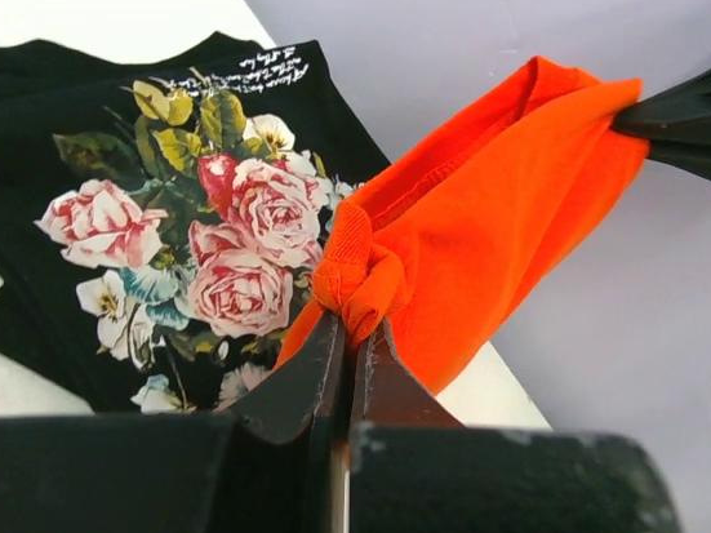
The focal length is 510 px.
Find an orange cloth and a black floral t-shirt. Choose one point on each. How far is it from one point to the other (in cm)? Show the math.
Orange cloth: pixel (440, 245), depth ≈ 17.2 cm
Black floral t-shirt: pixel (150, 207), depth ≈ 28.0 cm
Difference in the image plane ≈ 14.8 cm
Depth difference = 28.0 - 17.2 = 10.8 cm
Straight-line distance = √(difference in the image plane² + depth difference²) = √(14.8² + 10.8²) = 18.3 cm
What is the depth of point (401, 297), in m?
0.148
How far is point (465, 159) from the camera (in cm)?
22.0
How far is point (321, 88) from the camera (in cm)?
39.0
